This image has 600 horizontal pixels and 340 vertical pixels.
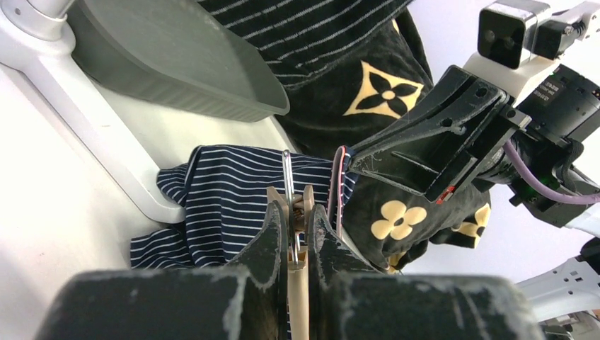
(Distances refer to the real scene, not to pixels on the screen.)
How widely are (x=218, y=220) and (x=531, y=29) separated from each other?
265 millimetres

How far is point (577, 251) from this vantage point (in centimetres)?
72.3

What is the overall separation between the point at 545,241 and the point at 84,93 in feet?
3.068

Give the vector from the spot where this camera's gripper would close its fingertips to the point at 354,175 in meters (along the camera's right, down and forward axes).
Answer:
(0.041, -0.015, 0.091)

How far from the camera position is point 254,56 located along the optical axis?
56.5cm

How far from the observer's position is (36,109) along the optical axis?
0.223m

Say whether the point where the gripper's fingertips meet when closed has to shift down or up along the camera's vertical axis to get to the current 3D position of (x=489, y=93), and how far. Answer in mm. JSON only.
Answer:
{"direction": "up", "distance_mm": 75}

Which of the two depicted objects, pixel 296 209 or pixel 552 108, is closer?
pixel 296 209

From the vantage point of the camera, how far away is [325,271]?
0.072 meters

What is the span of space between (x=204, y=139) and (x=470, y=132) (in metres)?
0.294

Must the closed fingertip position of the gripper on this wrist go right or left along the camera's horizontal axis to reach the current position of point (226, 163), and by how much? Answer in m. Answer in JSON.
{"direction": "left", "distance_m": 0.063}

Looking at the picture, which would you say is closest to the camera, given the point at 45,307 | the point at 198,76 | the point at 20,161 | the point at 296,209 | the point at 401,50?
the point at 296,209

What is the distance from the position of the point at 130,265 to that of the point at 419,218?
1.724ft

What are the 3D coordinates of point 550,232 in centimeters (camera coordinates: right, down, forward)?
(59.0, 14.8, 72.7)

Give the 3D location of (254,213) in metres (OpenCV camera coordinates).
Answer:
(-0.040, 0.034, 0.245)

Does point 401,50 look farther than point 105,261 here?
Yes

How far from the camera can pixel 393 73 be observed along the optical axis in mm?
570

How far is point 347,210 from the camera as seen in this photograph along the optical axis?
24.50 inches

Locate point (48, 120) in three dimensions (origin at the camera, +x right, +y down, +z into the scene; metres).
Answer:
(-0.192, -0.038, 0.227)

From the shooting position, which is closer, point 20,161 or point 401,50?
point 20,161

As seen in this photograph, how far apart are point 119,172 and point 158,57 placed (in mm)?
195

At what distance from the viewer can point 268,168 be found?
259 mm

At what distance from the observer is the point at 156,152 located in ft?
0.997

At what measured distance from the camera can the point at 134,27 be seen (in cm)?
36.1

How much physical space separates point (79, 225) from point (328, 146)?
446 mm

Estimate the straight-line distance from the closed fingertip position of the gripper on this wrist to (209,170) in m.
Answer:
0.129

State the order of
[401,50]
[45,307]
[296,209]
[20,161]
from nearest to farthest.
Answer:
[296,209] → [45,307] → [20,161] → [401,50]
